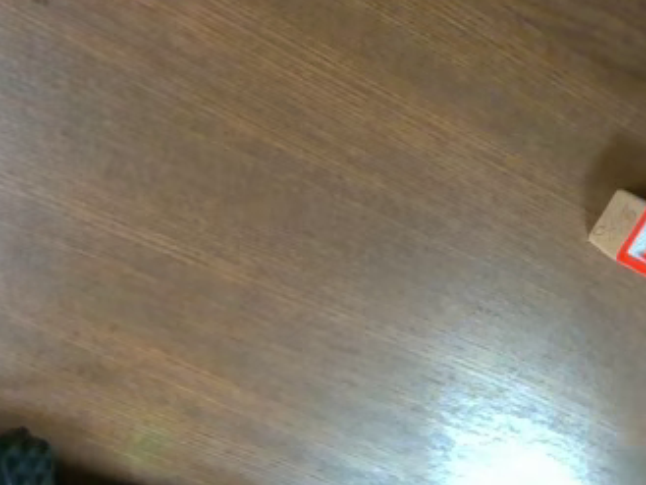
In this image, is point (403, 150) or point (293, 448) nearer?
point (403, 150)

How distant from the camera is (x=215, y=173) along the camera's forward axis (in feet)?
0.980

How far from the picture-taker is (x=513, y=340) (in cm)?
33.2

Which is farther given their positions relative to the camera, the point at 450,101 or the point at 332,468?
the point at 332,468

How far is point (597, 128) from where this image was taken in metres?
0.297

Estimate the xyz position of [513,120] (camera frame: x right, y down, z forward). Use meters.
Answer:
(0.090, -0.057, 0.294)

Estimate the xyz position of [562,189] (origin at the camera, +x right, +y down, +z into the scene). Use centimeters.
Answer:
(11.8, -2.6, 30.6)

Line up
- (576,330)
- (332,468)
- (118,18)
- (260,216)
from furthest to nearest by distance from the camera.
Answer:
(332,468), (576,330), (260,216), (118,18)

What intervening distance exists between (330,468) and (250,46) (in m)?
0.226

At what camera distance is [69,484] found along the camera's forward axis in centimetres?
35.0

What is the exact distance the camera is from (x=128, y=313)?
320mm

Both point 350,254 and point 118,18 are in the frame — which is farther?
point 350,254

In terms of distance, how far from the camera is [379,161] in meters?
0.299

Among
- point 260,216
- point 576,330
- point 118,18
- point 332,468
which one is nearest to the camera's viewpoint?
point 118,18

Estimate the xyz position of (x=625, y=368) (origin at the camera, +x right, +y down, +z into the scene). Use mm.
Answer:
(166, 69, 340)

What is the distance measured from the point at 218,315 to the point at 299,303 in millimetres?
40

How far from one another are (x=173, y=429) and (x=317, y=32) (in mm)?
214

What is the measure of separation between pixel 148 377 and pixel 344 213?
0.132 m

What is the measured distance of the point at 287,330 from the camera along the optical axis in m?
0.326

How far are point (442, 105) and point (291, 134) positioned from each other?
0.071m

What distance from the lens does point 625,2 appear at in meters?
0.279

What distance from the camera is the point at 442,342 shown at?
0.331 metres
